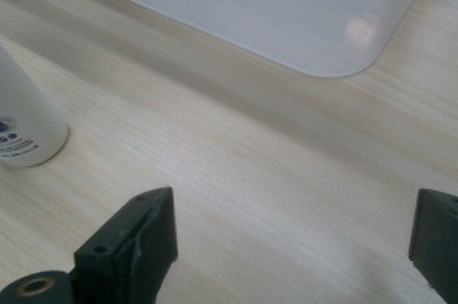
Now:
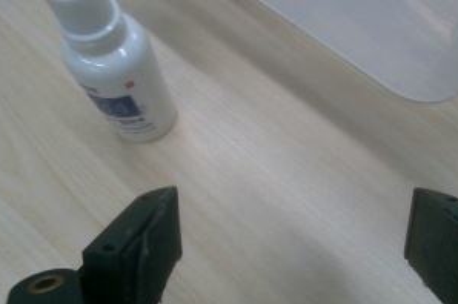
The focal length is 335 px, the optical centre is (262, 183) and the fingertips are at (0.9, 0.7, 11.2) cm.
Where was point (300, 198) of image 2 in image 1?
[211, 198]
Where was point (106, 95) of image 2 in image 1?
out of view
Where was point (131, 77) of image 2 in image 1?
out of view
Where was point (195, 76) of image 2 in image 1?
[91, 91]
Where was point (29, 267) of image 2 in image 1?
out of view
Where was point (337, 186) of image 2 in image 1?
[252, 178]
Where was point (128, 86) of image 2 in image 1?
out of view
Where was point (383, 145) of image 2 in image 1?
[299, 126]
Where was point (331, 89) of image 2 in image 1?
[236, 81]
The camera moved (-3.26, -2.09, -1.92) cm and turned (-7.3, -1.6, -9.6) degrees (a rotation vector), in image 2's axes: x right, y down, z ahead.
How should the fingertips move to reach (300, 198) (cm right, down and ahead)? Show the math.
Same point in image 1: (211, 198)
Lens distortion: small
With the camera's turn undone = (211, 198) rotated by (7.3, 1.6, 9.6) degrees = (222, 148)
Disparity in x = 222 - 300 = -78 px
Pixels from centre = 222 - 262 = -40 px
Depth = (focal length * move right - pixels from centre * move ahead) / disparity = (335 * (-3.26) - (-40) * (-1.92)) / (-78) = (-1092.1 - 76.8) / (-78) = -1168.9 / (-78) = 15.0 cm
Right of the camera = (x - centre x) * depth / focal length = (300 - 262) * 15.0 / 335 = 1.7 cm
Down from the camera = (y - centre y) * depth / focal length = (198 - 183) * 15.0 / 335 = 0.7 cm
From the fingertips = (right, down, depth) - fingertips = (1.7, 0.7, 15.0) - (0.9, 0.7, 11.2) = (0.8, 0.0, 3.8) cm
Is that point where the fingertips would close? no
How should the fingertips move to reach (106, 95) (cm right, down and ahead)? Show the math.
Same point in image 1: out of view, so can't triangulate
Depth: about 12.1 cm
Right of the camera = (x - centre x) * depth / focal length = (106 - 262) * 12.1 / 335 = -5.6 cm
Down from the camera = (y - centre y) * depth / focal length = (95 - 183) * 12.1 / 335 = -3.2 cm
From the fingertips = (right, down, depth) - fingertips = (-5.6, -3.2, 12.1) - (0.9, 0.7, 11.2) = (-6.5, -3.9, 0.9) cm
Is that point where the fingertips would close? no
